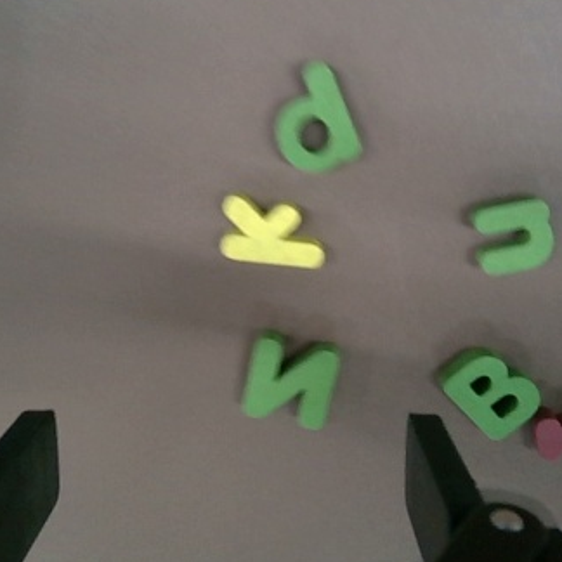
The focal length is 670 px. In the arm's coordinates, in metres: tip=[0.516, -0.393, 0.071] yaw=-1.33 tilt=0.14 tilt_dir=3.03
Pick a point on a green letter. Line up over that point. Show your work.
Green letter: pixel (311, 373)
Going straight down, the gripper lands at: (254, 329)
Offset right in the image ≈ 0.020 m
Offset up in the image ≈ -0.014 m
Image right, in the arm's axes = (cos(yaw), sin(yaw)) = (cos(-1.33), sin(-1.33)) = (0.238, -0.971)
Image up, in the arm's axes = (-sin(yaw), cos(yaw)) = (0.971, 0.238)
Move = offset right * image right + offset up * image up = 0.020 * (0.238, -0.971) + (-0.014) * (0.971, 0.238) = (-0.009, -0.023) m
Goal = tip + move = (0.516, -0.393) + (-0.009, -0.023) = (0.507, -0.416) m
Distance to move = sqrt((-0.009)^2 + (-0.023)^2) = 0.025 m
Lined up to begin with (within 0.02 m)? 0.025 >= 0.02, so no
